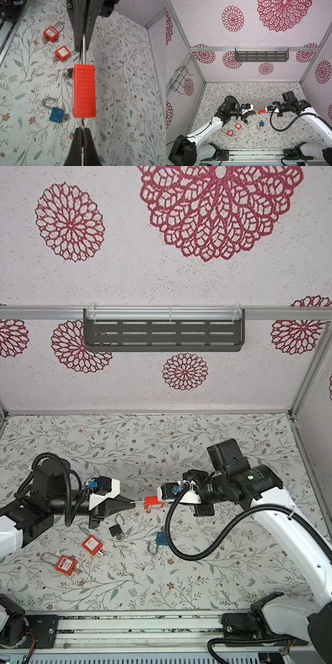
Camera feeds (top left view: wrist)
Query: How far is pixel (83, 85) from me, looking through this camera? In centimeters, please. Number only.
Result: 8.5
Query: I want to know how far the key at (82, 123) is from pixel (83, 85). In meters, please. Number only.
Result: 0.034
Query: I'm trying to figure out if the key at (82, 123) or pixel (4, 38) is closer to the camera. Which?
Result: key at (82, 123)
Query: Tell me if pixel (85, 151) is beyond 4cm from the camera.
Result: yes
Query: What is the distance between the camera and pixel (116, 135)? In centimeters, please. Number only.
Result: 34.6
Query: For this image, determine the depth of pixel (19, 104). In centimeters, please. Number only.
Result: 26.6
